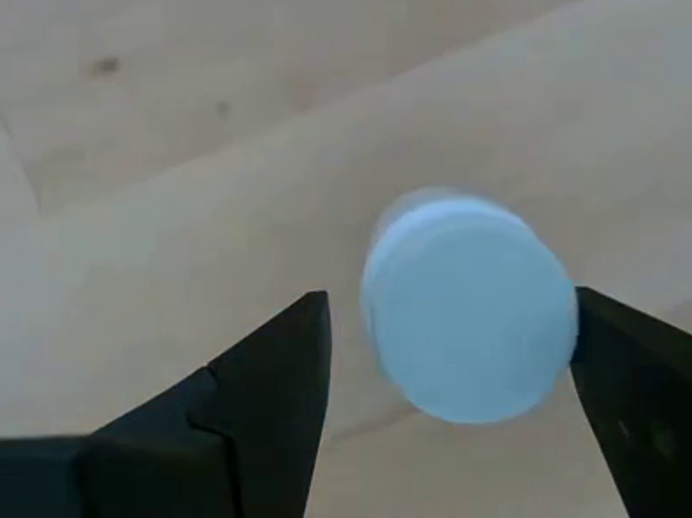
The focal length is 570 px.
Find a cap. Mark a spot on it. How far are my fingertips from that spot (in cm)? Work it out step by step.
Where the fingertips would meet: pixel (443, 307), depth: about 11.0 cm
Cap: pixel (452, 304), depth: about 9.6 cm
Ahead = object depth - fingertip depth = 9.6 - 11.0 = -1.4 cm
Right of the fingertips: about 0.0 cm
Down from the fingertips: about -0.3 cm
Distance = sqrt(ahead^2 + right^2 + down^2) = sqrt((-1.4)^2 + 0.0^2 + (-0.3)^2) = 1.4 cm
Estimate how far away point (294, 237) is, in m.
0.170
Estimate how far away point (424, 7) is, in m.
0.163
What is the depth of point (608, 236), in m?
0.170
